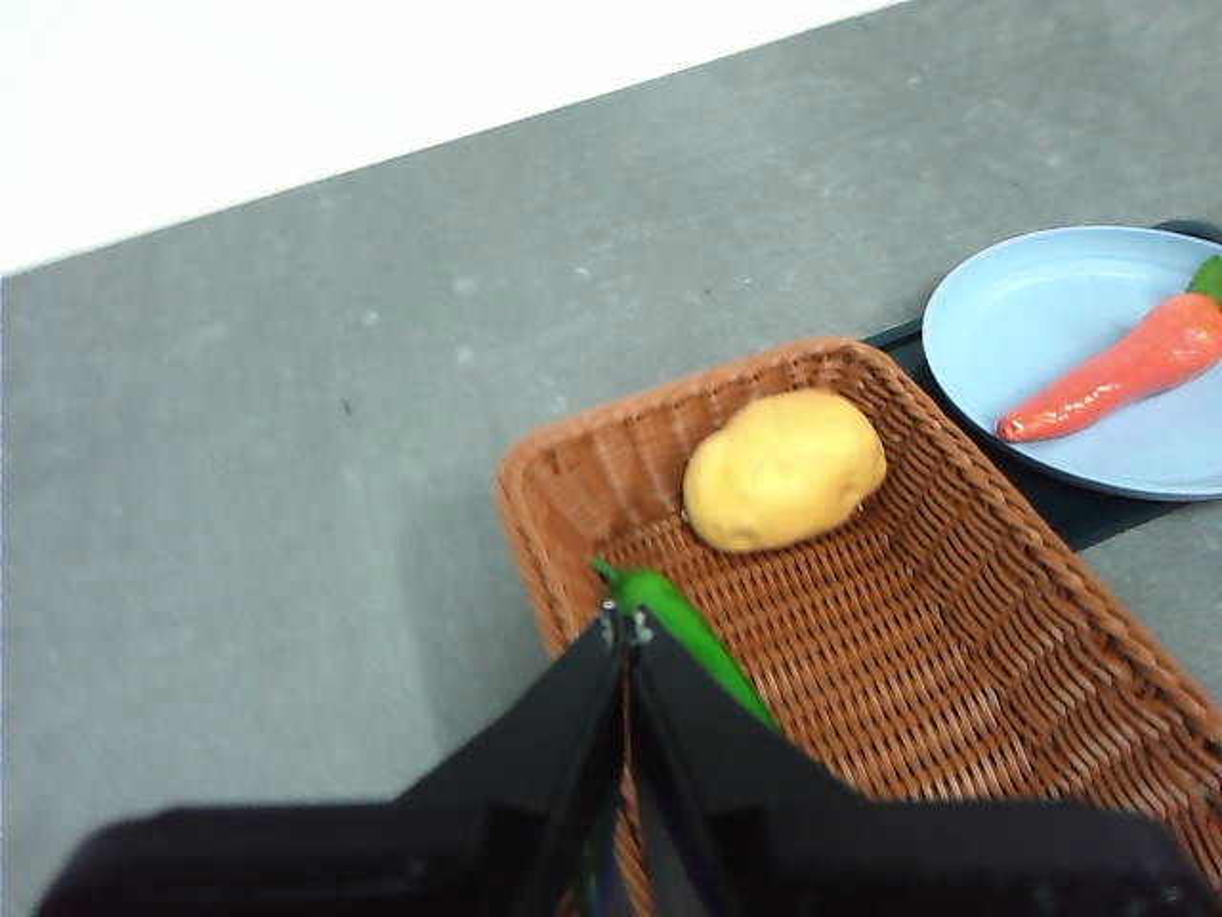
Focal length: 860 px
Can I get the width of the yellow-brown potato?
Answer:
Around 88 mm, I'd say.
